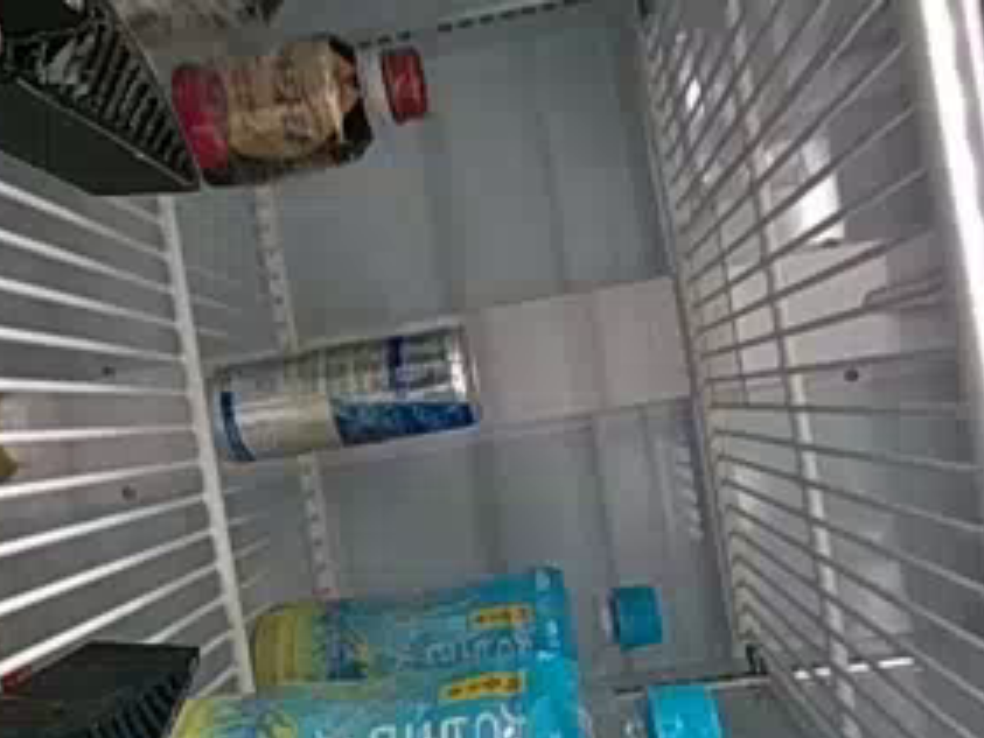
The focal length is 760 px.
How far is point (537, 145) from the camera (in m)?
0.540
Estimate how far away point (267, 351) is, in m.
0.534
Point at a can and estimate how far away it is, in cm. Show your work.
Location: (365, 393)
Opposite edges: (215, 417), (471, 375)
Span in pixels = √((471 - 215)² + (417 - 375)²) = 259 px
Actual span ≈ 12.8 cm
Distance = focal length · actual span / span in pixels = 760 · 12.8 / 259 = 37.6 cm
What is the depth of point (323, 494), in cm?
55.5
